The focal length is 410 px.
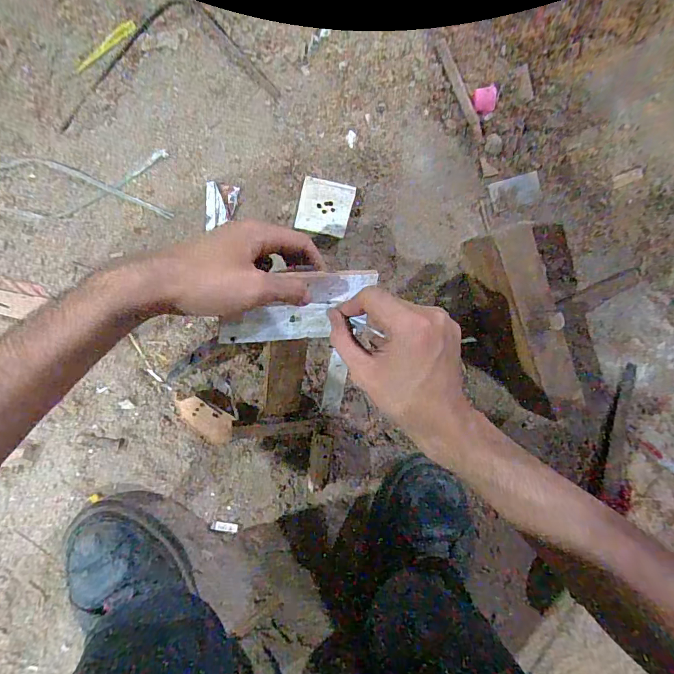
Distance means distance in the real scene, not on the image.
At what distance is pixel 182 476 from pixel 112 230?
0.259 m

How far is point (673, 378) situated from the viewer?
48.2 centimetres

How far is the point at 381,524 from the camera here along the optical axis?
0.441 metres

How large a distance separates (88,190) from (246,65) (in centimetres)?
19.3

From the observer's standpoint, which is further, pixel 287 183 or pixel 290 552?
pixel 290 552

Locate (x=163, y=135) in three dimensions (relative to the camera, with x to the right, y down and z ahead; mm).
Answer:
(-164, -191, 393)

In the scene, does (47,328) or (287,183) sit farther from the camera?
(287,183)

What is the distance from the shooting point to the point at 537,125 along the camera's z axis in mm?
434

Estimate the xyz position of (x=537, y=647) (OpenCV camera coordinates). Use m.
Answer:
(0.247, 0.383, 0.513)

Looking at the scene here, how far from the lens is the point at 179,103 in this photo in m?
0.392

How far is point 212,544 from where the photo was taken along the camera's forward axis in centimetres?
44.9

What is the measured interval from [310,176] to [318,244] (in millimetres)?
66

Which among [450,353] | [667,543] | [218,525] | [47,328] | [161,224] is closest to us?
[47,328]

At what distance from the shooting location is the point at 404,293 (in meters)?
0.440

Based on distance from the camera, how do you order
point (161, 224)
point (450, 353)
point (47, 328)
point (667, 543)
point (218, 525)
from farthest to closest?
point (667, 543) → point (218, 525) → point (161, 224) → point (450, 353) → point (47, 328)

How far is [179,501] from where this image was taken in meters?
0.441

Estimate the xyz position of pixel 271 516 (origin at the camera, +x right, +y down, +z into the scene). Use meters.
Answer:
(-0.072, 0.198, 0.456)

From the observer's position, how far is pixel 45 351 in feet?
0.716

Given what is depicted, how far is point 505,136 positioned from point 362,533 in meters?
0.448

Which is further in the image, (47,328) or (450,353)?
(450,353)

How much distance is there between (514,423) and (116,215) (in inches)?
18.41

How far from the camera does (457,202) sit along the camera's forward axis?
0.442 m

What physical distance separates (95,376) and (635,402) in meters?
0.592
